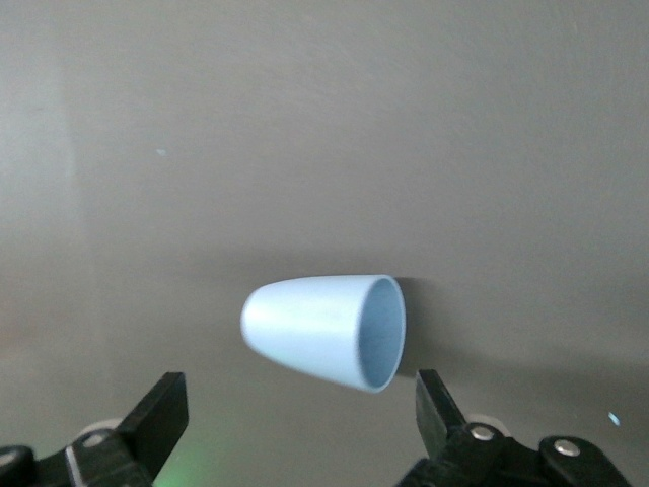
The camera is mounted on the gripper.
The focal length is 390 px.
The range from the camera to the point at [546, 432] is 26.6 cm.
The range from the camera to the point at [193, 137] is 35.2 cm.
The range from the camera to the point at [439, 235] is 27.3 cm.
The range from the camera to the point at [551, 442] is 9.9 cm.
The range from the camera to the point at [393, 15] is 25.8 cm.
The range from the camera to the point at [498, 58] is 23.7 cm.
